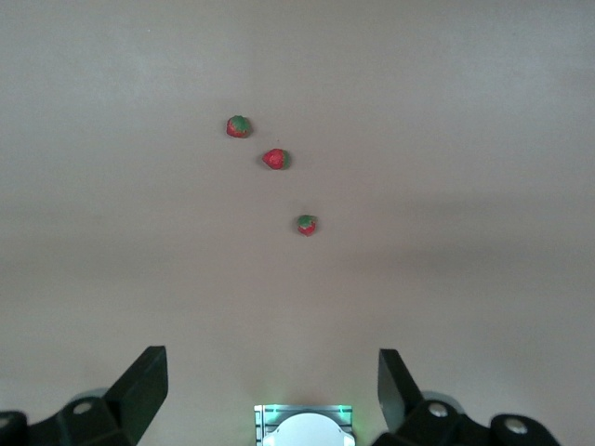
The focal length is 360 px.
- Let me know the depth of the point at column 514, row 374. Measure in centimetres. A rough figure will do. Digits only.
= 69
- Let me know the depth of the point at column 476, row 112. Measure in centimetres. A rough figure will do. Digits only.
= 55
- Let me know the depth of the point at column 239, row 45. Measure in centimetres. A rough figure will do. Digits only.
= 53
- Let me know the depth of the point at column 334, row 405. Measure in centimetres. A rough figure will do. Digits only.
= 71
